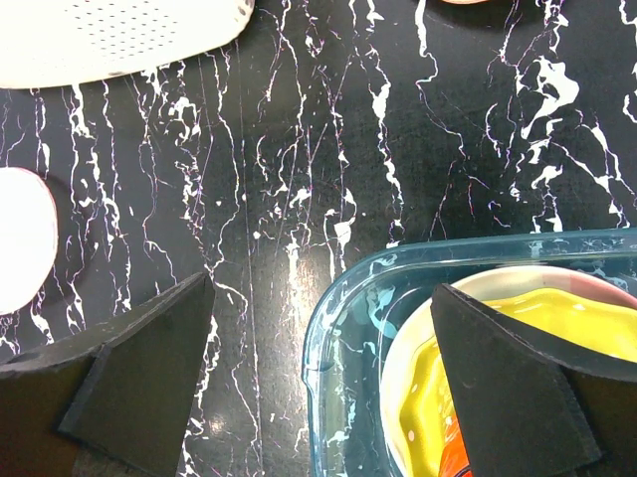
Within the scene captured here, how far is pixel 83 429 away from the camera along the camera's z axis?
0.230 feet

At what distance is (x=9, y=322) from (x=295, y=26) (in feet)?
1.504

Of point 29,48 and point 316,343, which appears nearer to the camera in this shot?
point 316,343

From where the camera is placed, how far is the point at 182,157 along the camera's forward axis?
1.221 feet

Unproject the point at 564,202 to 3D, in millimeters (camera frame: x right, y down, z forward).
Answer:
(173, -29, 276)

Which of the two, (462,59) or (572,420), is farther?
(462,59)

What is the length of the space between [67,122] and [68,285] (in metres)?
0.177

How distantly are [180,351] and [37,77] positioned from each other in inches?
15.67

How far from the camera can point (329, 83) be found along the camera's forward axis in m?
0.326

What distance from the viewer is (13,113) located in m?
0.439

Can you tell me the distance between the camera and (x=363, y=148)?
1.048ft

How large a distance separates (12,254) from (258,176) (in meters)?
0.318

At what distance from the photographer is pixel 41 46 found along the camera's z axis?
309 mm

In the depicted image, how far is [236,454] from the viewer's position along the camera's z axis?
0.365 meters

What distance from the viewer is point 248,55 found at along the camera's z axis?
0.348 meters

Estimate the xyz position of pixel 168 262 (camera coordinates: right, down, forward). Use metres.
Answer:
(-0.151, 0.020, 0.381)

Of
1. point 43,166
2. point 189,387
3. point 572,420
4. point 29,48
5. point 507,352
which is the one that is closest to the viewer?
point 572,420
